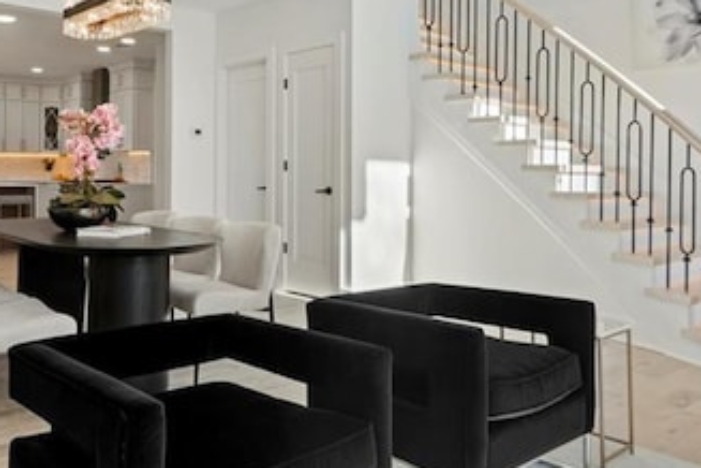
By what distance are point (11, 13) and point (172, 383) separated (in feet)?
15.2

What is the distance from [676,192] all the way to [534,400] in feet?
13.3

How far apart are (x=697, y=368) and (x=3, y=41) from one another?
7743mm

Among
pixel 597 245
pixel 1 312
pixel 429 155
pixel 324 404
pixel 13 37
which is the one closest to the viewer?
pixel 324 404

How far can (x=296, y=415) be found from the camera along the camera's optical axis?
69.0 inches

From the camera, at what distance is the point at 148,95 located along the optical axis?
8896 millimetres

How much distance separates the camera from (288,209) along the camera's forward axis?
20.2ft

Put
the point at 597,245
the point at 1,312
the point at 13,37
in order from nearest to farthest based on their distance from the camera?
the point at 1,312, the point at 597,245, the point at 13,37

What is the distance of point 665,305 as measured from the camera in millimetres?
4518

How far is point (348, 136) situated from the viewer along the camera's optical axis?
5544 millimetres

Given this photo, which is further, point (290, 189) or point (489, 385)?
point (290, 189)

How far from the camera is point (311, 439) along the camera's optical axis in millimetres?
1615

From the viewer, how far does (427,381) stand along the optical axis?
2.11 meters

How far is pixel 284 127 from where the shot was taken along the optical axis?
6091mm

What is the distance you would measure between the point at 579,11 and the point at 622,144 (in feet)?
4.19

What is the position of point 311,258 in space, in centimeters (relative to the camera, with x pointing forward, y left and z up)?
(598, 37, -21)

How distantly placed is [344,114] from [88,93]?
604cm

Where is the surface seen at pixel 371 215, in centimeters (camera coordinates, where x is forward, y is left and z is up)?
(555, -15, 16)

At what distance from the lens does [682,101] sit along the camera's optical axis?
218 inches

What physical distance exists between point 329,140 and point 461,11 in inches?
93.8

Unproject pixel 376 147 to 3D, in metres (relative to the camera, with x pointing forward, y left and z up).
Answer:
(5.52, -0.19, 0.73)

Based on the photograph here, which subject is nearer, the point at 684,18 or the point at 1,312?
the point at 1,312
